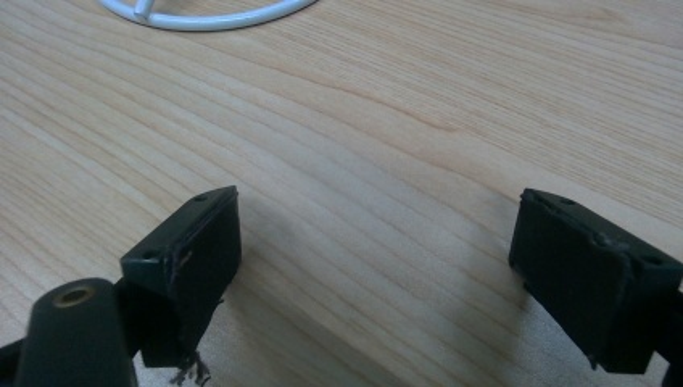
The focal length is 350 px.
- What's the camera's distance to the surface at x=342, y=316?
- 0.105 metres
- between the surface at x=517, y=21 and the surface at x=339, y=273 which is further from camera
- The surface at x=517, y=21
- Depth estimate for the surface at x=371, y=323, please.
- 0.104 metres
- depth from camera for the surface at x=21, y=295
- 0.107 metres
